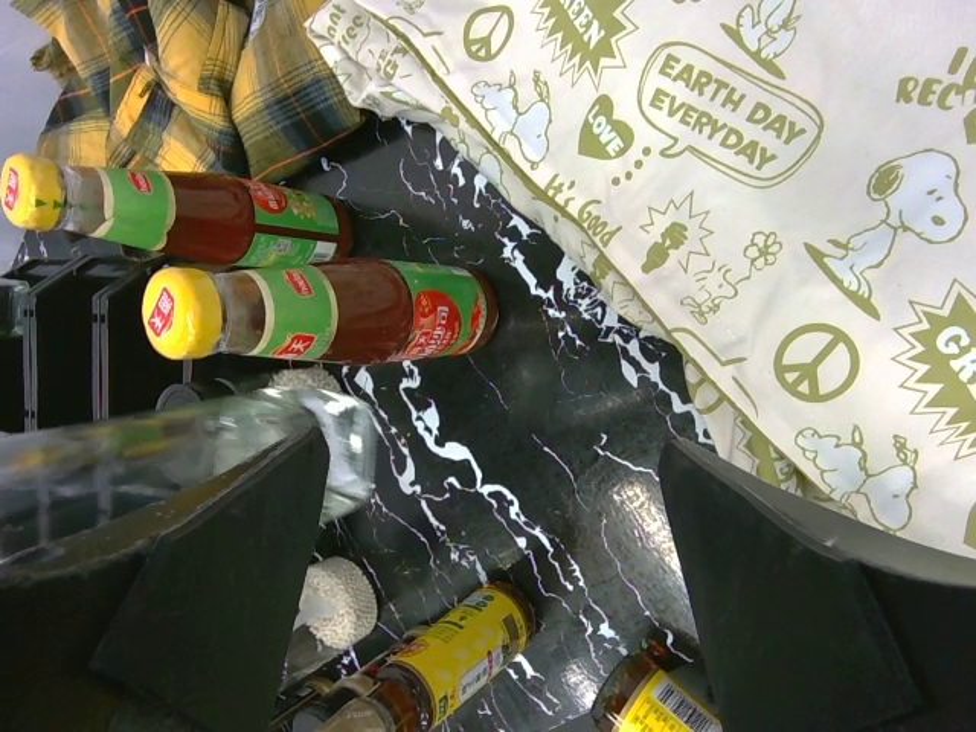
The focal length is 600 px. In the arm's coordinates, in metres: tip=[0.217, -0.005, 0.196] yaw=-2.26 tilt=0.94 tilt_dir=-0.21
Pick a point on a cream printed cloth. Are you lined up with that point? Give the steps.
Cream printed cloth: at (754, 168)
Where the gripper would land if lowered straight down: (686, 387)
Error right in the image ~ 0.039 m
Error up in the image ~ 0.094 m
Image right, in the arm's axes = (cos(yaw), sin(yaw)) = (cos(-2.26), sin(-2.26)) = (-0.636, -0.772)
Image up, in the arm's axes = (-sin(yaw), cos(yaw)) = (0.772, -0.636)
Move = error right * image right + error up * image up = 0.039 * (-0.636, -0.772) + 0.094 * (0.772, -0.636) = (0.048, -0.090) m
Goal = tip + move = (0.217, -0.005) + (0.048, -0.090) = (0.265, -0.095) m
Length of the move = sqrt(0.048**2 + (-0.090)**2) = 0.102 m
Lined up (within 0.02 m)? 0.102 >= 0.02, so no
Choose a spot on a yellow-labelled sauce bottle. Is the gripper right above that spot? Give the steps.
Yellow-labelled sauce bottle: at (462, 651)
Where the gripper would land if lowered straight down: (686, 387)
Error right in the image ~ -0.093 m
Error up in the image ~ -0.135 m
Image right, in the arm's axes = (cos(yaw), sin(yaw)) = (cos(-2.26), sin(-2.26)) = (-0.636, -0.772)
Image up, in the arm's axes = (-sin(yaw), cos(yaw)) = (0.772, -0.636)
Move = error right * image right + error up * image up = -0.093 * (-0.636, -0.772) + (-0.135) * (0.772, -0.636) = (-0.045, 0.158) m
Goal = tip + move = (0.217, -0.005) + (-0.045, 0.158) = (0.172, 0.153) m
Length of the move = sqrt((-0.045)**2 + 0.158**2) = 0.164 m
Lined up (within 0.02 m)? 0.164 >= 0.02, so no
